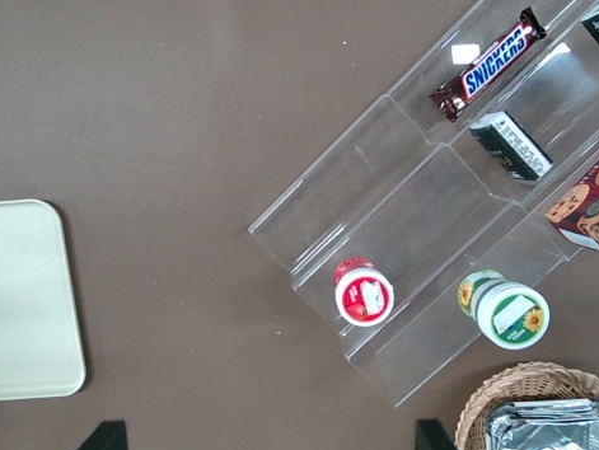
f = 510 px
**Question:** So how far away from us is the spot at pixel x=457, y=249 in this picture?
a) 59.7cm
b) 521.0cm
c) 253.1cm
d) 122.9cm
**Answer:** a)

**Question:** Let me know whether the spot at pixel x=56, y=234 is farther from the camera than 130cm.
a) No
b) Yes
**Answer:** a)

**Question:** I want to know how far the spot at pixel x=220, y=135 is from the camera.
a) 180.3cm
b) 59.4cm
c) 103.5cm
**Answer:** b)

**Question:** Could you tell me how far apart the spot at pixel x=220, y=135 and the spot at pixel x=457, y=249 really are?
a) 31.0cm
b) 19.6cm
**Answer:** a)

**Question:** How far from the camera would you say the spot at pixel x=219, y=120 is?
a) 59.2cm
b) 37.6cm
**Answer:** a)

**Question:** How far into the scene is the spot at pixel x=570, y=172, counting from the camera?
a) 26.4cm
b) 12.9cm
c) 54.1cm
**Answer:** c)

